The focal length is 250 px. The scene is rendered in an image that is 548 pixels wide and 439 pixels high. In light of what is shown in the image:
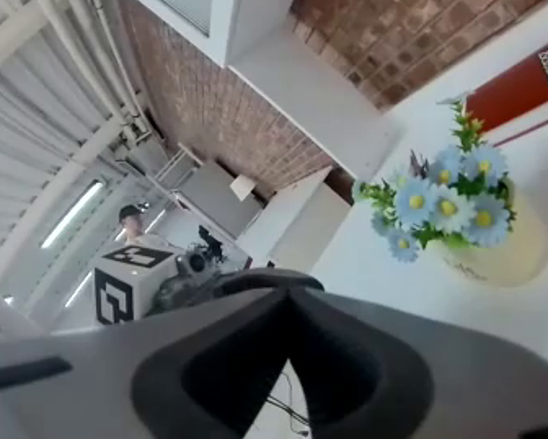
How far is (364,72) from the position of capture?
2.189ft

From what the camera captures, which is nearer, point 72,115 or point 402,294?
point 402,294

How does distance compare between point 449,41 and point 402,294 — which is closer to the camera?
point 402,294

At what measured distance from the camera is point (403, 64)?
0.56 metres

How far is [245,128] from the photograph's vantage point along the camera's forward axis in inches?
62.13

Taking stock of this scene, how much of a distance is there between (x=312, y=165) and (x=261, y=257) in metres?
0.61

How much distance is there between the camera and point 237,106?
1.40 m

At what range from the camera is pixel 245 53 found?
1.888ft

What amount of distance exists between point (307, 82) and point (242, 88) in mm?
706

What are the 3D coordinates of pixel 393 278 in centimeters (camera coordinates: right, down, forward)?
(18.6, 9.7, 36.8)

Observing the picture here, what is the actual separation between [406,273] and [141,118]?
3.18m

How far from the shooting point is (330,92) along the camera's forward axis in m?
0.64

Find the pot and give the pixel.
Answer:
(501, 250)

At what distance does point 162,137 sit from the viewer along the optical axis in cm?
372.7

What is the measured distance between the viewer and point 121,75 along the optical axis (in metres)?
1.84

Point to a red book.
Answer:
(540, 88)

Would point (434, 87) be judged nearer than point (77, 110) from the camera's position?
Yes

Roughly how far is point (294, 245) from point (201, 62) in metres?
1.15

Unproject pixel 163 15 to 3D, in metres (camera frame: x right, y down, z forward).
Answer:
(-0.320, -0.548, 0.508)
